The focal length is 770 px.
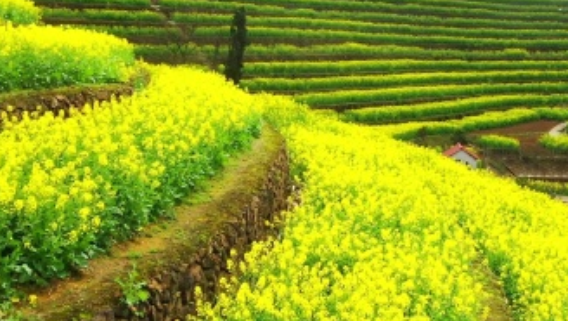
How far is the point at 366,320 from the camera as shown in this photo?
28.3 ft

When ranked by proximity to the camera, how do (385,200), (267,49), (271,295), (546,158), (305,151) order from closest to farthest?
(271,295), (385,200), (305,151), (546,158), (267,49)

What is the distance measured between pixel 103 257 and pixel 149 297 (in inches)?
30.1

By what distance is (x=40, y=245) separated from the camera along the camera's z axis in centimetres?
737

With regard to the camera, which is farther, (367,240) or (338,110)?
(338,110)

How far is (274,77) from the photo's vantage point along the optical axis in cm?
4365

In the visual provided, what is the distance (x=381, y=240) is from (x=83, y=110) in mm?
4843

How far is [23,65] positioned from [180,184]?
156 inches

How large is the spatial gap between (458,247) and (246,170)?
387 cm

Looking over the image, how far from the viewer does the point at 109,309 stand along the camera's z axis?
6994mm

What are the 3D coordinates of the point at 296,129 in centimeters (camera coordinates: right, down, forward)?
(35, -80, 1997)

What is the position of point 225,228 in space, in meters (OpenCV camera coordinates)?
(-0.69, 0.82, 9.73)

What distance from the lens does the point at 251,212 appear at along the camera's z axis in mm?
10833

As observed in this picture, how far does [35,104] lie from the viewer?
11.5 meters

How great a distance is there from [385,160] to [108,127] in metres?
9.58

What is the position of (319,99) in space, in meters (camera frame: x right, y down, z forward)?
(1.91, -3.22, 41.20)

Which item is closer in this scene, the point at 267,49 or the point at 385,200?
the point at 385,200

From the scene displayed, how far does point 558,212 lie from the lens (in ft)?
72.2

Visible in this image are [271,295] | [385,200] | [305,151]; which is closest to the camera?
[271,295]

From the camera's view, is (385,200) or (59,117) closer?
(59,117)

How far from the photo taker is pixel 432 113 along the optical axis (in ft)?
144

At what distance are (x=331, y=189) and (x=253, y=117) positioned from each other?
2625mm

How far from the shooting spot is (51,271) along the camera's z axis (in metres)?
7.34
